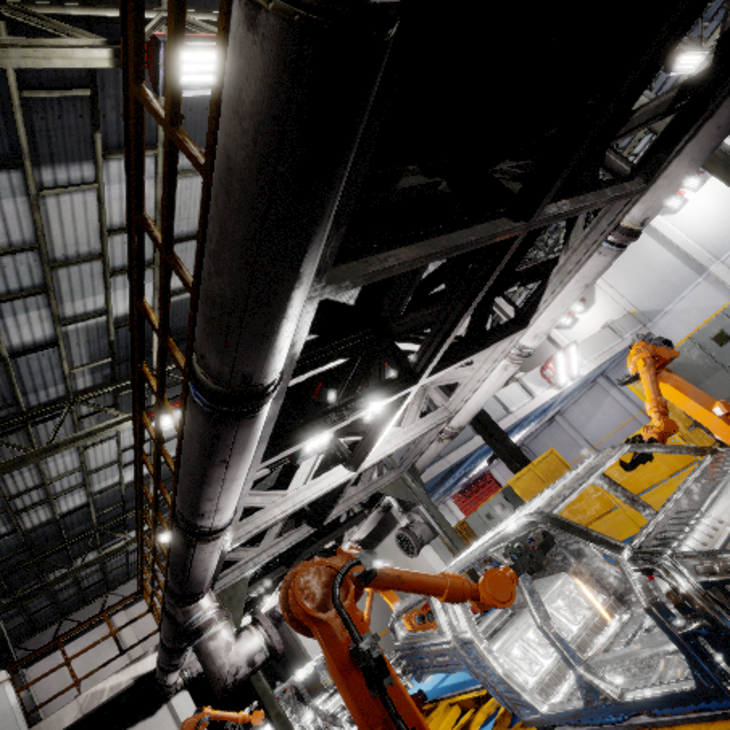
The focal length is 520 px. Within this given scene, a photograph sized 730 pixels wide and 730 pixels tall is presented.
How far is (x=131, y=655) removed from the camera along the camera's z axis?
20643mm

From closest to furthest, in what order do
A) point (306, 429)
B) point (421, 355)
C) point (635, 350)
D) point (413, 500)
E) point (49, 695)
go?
point (306, 429) < point (421, 355) < point (635, 350) < point (413, 500) < point (49, 695)

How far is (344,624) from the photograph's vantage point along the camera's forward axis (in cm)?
255

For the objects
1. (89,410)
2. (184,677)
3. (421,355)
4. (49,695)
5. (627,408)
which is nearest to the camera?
(421,355)

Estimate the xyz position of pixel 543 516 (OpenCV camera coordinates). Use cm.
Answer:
(130, 112, 385)

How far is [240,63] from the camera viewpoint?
1.55 m

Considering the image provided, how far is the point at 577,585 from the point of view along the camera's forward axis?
5663 mm

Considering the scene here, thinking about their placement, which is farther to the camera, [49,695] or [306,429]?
[49,695]

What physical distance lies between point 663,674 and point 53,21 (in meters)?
8.35

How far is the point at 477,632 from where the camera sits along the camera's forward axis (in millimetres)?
4536

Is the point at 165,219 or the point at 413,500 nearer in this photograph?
the point at 165,219

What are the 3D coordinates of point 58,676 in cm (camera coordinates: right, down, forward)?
(-1224, 1243, 1955)

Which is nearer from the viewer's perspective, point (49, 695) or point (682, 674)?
point (682, 674)

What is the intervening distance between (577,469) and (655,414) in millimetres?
1184

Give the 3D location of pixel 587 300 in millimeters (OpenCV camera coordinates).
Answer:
(12062, -3457, 29101)

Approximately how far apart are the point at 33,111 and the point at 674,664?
29.3ft

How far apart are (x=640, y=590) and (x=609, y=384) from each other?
28879 millimetres

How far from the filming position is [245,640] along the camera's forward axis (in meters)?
5.84

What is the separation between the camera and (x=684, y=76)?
16390 mm

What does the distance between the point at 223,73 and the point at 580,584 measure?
19.0 ft

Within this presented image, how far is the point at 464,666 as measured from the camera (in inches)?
187

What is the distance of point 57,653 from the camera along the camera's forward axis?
1995cm

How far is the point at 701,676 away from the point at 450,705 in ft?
19.6
